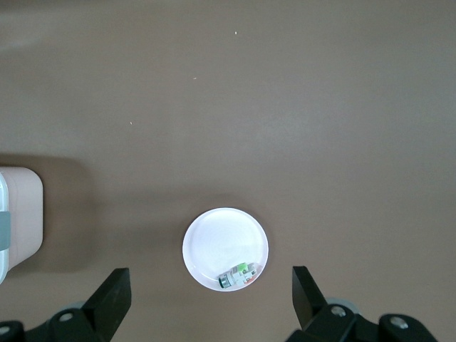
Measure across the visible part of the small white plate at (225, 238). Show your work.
Real size ≈ 18.4 cm
Opposite edges: (182, 249), (268, 249)
Size in the image = 268 − 182 = 86 px
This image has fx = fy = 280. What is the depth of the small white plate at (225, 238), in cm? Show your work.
Depth = focal length × real size ÷ size in the image = 280 × 18.4 ÷ 86 = 59.9 cm
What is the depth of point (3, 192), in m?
0.46
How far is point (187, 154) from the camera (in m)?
0.59
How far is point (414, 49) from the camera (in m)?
0.58
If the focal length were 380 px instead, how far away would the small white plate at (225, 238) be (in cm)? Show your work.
Depth = focal length × real size ÷ size in the image = 380 × 18.4 ÷ 86 = 81.3 cm
